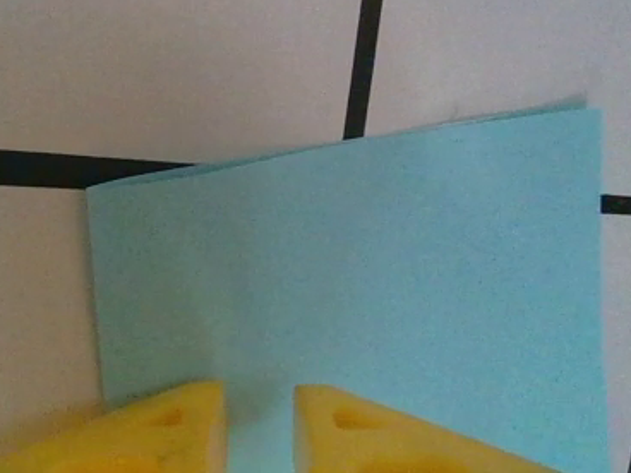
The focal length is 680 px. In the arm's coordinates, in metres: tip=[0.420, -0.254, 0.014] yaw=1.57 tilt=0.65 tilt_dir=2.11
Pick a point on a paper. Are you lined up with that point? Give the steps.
Paper: at (388, 252)
Spot straight below the gripper: (244, 405)
Offset right in the picture ≈ 0.026 m
Offset up in the picture ≈ 0.019 m
Picture right, in the arm's axes = (cos(yaw), sin(yaw)) = (cos(1.57), sin(1.57)) = (0.001, 1.000)
Picture up, in the arm's axes = (-sin(yaw), cos(yaw)) = (-1.000, 0.001)
Move = offset right × picture right + offset up × picture up = 0.026 × (0.001, 1.000) + 0.019 × (-1.000, 0.001) = (-0.019, 0.026) m
New position = tip + move = (0.420, -0.254) + (-0.019, 0.026) = (0.401, -0.228) m
Distance to move = √((-0.019)² + 0.026²) = 0.032 m
Lined up (within 0.02 m)? 0.032 ≥ 0.02, so no
